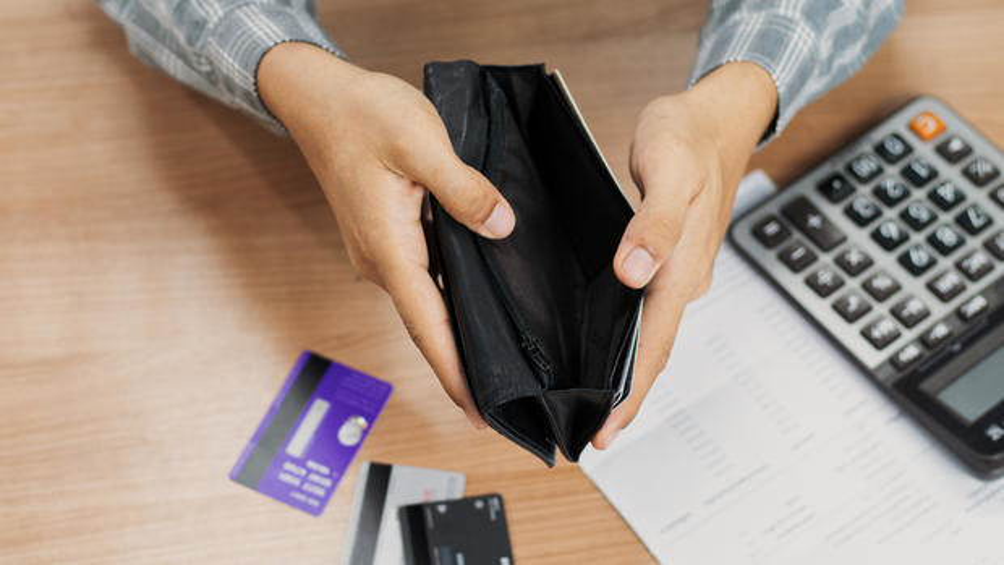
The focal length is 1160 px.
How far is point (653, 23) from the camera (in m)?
0.745
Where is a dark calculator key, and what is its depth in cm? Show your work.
Location: (813, 224)
Endpoints: (789, 203), (838, 245)
Span in pixels = sqrt((838 - 789)^2 + (245 - 203)^2) = 65 px
True span ≈ 3.7 cm
Distance from the camera = focal length * true span / span in pixels = 1160 * 3.7 / 65 = 66.0 cm
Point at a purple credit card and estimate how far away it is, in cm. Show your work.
Location: (311, 433)
Endpoints: (266, 494), (357, 371)
Span in pixels = sqrt((357 - 266)^2 + (494 - 371)^2) = 153 px
True span ≈ 8.3 cm
Distance from the camera = focal length * true span / span in pixels = 1160 * 8.3 / 153 = 62.9 cm
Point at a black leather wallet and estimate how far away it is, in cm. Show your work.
Location: (541, 269)
Endpoints: (502, 68), (567, 457)
Span in pixels = sqrt((567 - 502)^2 + (457 - 68)^2) = 394 px
True span ≈ 18.7 cm
Distance from the camera = focal length * true span / span in pixels = 1160 * 18.7 / 394 = 55.1 cm
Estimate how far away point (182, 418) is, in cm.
63.3
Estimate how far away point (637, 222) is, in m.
0.524
